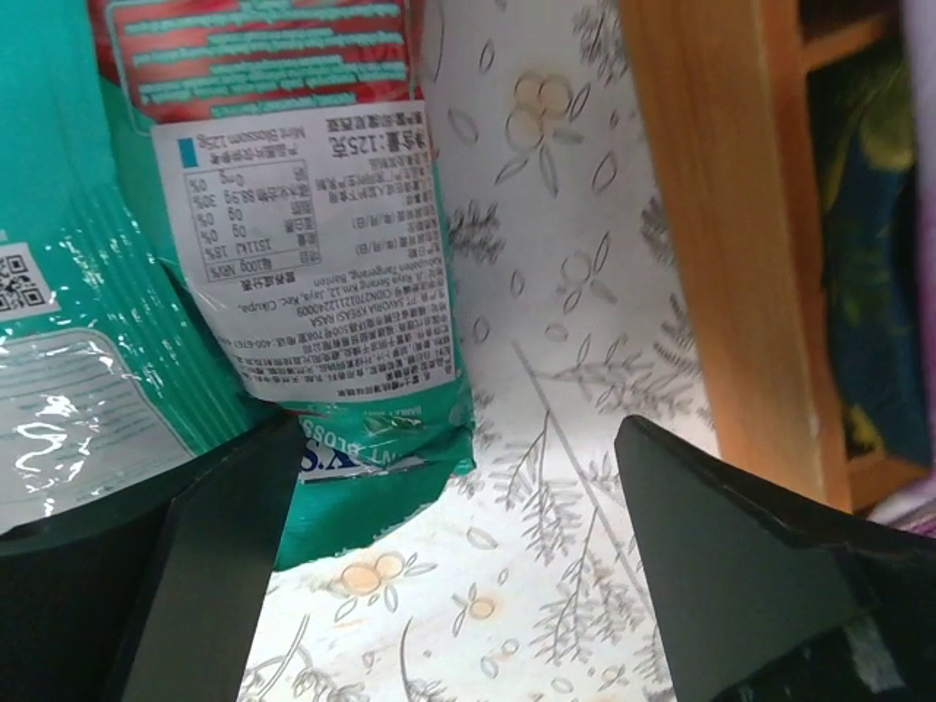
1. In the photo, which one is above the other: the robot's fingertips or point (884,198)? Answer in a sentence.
In the photo, point (884,198) is above the robot's fingertips.
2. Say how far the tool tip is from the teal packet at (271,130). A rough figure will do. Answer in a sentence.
Distance is 3in.
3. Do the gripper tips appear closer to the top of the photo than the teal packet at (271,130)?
No.
